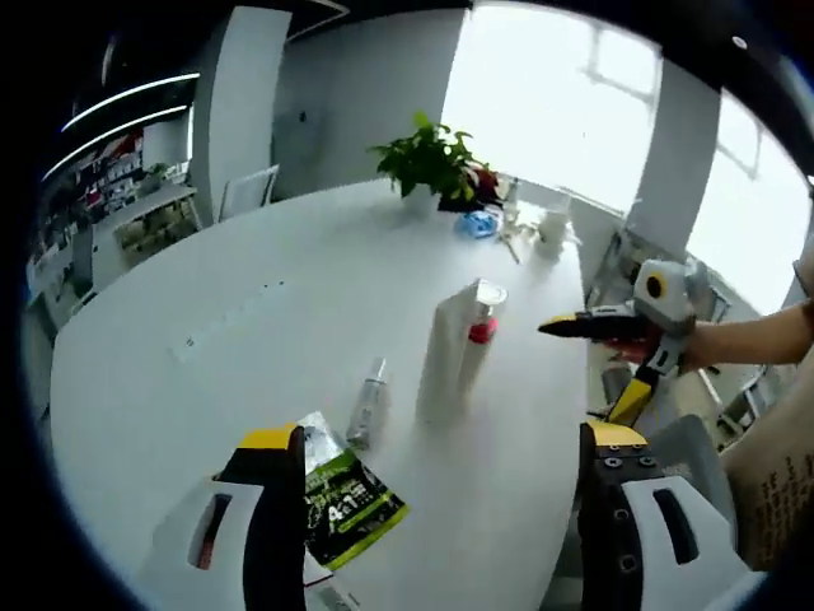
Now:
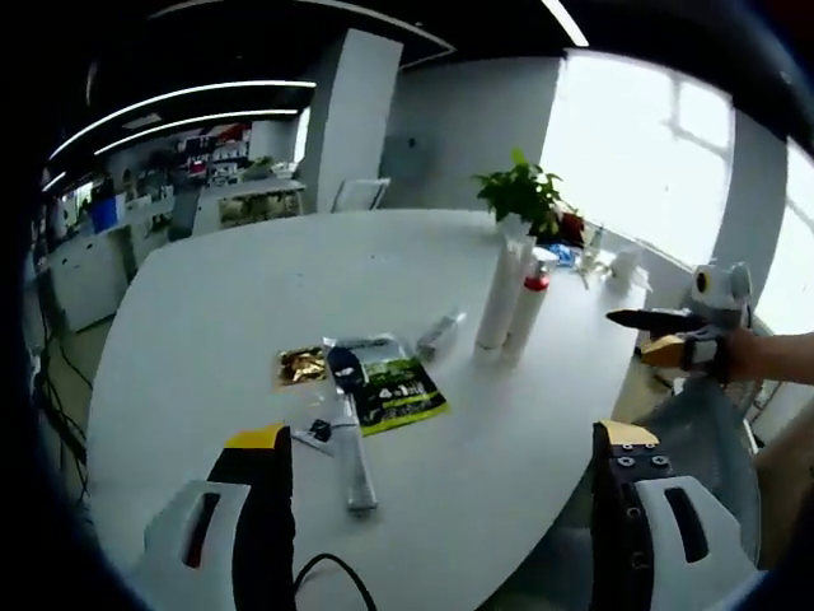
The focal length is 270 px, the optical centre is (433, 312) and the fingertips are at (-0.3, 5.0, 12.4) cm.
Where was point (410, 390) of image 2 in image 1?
[358, 499]
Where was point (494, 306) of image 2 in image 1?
[434, 367]
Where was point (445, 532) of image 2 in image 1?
out of view
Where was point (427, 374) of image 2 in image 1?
[370, 471]
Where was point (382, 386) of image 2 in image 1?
[327, 505]
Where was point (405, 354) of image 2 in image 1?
[336, 447]
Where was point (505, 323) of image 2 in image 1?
[449, 387]
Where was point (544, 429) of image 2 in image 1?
[518, 493]
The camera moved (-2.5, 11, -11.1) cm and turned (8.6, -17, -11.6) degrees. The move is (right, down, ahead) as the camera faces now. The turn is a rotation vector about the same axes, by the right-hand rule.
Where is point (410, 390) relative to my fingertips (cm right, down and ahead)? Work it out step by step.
Same point in image 1: (358, 499)
Lens distortion: too large to triangulate
Depth ≈ 31.0 cm
Right of the camera ≈ -2.8 cm
Down from the camera ≈ 9.2 cm
Offset = (right, down, depth) − fingertips = (-2.8, 9.2, 31.0) − (-0.3, 5.0, 12.4) = (-2.5, 4.2, 18.6) cm
Between the fingers? no
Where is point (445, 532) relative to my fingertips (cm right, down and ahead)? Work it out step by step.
Same point in image 1: out of view, so can't triangulate
Depth ≈ 17.1 cm
Right of the camera ≈ 1.0 cm
Down from the camera ≈ 18.5 cm
Offset = (right, down, depth) − fingertips = (1.0, 18.5, 17.1) − (-0.3, 5.0, 12.4) = (1.3, 13.5, 4.7) cm
Between the fingers? no
